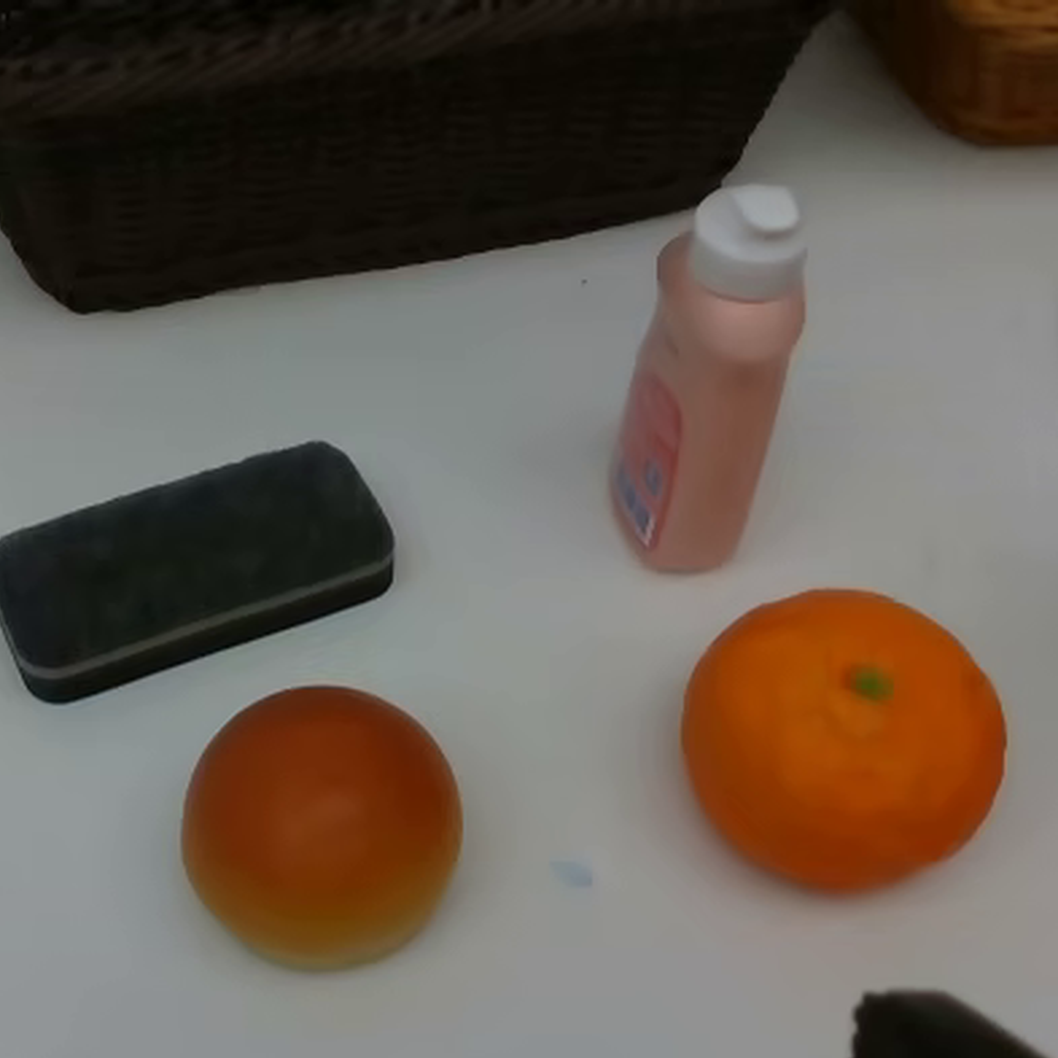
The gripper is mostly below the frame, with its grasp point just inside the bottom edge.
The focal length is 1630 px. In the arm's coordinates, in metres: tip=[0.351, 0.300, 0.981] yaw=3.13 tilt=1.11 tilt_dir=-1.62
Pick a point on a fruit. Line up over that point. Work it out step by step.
Fruit: at (843, 738)
Where the gripper would land: below the picture
Error right in the picture ≈ 0.123 m
Error up in the picture ≈ 0.156 m
Picture right, in the arm's axes = (cos(yaw), sin(yaw)) = (cos(3.13), sin(3.13)) = (-1.000, 0.012)
Picture up, in the arm's axes = (-sin(yaw), cos(yaw)) = (-0.012, -1.000)
Move = error right × picture right + error up × picture up = 0.123 × (-1.000, 0.012) + 0.156 × (-0.012, -1.000) = (-0.125, -0.155) m
Target = tip + move = (0.351, 0.300) + (-0.125, -0.155) = (0.226, 0.145) m
Distance to move = √((-0.125)² + (-0.155)²) = 0.199 m
Lined up before the move (within 0.02 m)? 0.199 ≥ 0.02, so no
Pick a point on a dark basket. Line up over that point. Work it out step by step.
Dark basket: at (168, 149)
Where the gripper would land: below the picture
Error right in the picture ≈ -0.029 m
Error up in the picture ≈ 0.340 m
Picture right, in the arm's axes = (cos(yaw), sin(yaw)) = (cos(3.13), sin(3.13)) = (-1.000, 0.012)
Picture up, in the arm's axes = (-sin(yaw), cos(yaw)) = (-0.012, -1.000)
Move = error right × picture right + error up × picture up = -0.029 × (-1.000, 0.012) + 0.340 × (-0.012, -1.000) = (0.025, -0.340) m
Target = tip + move = (0.351, 0.300) + (0.025, -0.340) = (0.376, -0.040) m
Distance to move = √(0.025² + (-0.340)²) = 0.341 m
Lined up before the move (within 0.02 m)? 0.341 ≥ 0.02, so no
